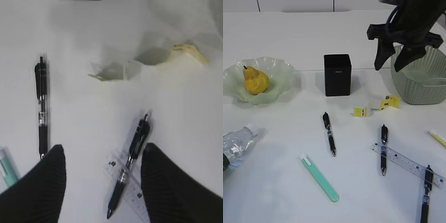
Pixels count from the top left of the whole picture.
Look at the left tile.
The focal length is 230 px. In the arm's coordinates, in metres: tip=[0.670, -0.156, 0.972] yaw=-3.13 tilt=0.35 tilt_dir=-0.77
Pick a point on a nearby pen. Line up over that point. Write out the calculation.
Nearby pen: pixel (131, 162)
Going straight down, the gripper lands at: (134, 98)
Error right in the picture ≈ 0.001 m
Error up in the picture ≈ -0.081 m
Picture right, in the arm's axes = (cos(yaw), sin(yaw)) = (cos(-3.13), sin(-3.13)) = (-1.000, -0.012)
Picture up, in the arm's axes = (-sin(yaw), cos(yaw)) = (0.012, -1.000)
Move = error right · picture right + error up · picture up = 0.001 · (-1.000, -0.012) + (-0.081) · (0.012, -1.000) = (-0.002, 0.081) m
Goal = tip + move = (0.670, -0.156) + (-0.002, 0.081) = (0.668, -0.075) m
Length of the move = √((-0.002)² + 0.081²) = 0.081 m
Already lined up (within 0.02 m)? 0.081 ≥ 0.02, so no
